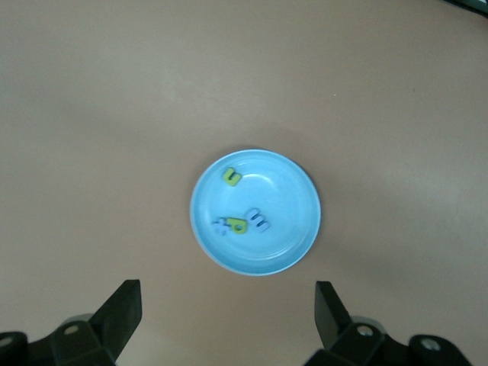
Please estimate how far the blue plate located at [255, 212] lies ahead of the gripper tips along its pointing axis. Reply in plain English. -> Ignoring sideways offset, the blue plate located at [255, 212] is ahead of the fingertips along the tool axis by 0.30m.
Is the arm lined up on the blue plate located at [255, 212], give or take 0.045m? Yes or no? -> Yes.
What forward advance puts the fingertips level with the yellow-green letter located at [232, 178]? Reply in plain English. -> The along-axis distance from the fingertips to the yellow-green letter located at [232, 178] works out to 0.31m.
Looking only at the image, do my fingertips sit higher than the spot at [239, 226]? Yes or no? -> No.
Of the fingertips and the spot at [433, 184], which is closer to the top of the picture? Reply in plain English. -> The spot at [433, 184] is nearer the top of the picture than the fingertips.
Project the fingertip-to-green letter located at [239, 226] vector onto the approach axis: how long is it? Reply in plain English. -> The forward offset of the green letter located at [239, 226] from the gripper's fingertips along the gripper's axis is 0.32m.
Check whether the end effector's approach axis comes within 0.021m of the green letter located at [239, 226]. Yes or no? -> No.
